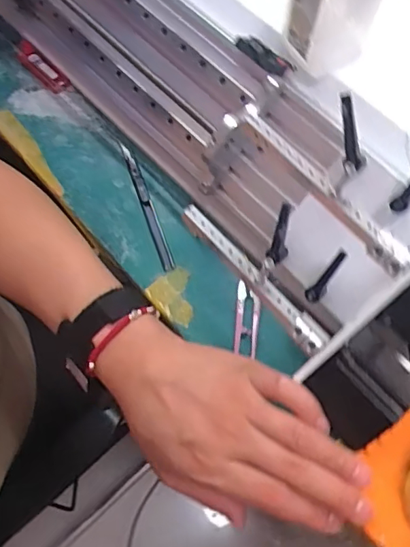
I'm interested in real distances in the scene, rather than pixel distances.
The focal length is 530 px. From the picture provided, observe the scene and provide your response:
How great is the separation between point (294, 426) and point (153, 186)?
0.298m

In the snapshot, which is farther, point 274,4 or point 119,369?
point 274,4

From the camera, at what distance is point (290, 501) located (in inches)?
13.01

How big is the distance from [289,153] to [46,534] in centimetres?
98.5

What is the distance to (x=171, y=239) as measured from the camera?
522 mm

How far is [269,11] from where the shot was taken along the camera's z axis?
1.684ft

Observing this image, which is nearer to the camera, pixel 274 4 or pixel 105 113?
pixel 274 4

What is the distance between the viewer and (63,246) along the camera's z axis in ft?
1.308

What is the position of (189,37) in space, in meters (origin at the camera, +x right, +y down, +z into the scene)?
(-0.014, -0.206, 0.457)

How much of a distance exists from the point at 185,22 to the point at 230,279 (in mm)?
235

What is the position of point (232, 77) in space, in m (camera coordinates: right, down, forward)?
(0.024, -0.168, 0.449)

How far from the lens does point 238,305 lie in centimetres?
49.7

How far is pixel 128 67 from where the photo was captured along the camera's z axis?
488mm

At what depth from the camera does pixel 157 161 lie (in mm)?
542

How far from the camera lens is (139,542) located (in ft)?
3.638

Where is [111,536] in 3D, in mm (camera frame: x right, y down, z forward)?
(-185, 516, 1066)

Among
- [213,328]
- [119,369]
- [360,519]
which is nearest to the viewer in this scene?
[360,519]

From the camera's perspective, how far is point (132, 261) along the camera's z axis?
0.517m

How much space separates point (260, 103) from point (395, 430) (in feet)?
0.890

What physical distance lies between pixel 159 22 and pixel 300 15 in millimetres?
138

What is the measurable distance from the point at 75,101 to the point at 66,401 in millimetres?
329

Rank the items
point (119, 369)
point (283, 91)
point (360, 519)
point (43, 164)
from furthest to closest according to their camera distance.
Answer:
point (43, 164)
point (283, 91)
point (119, 369)
point (360, 519)

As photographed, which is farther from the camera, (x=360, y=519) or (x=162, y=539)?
(x=162, y=539)
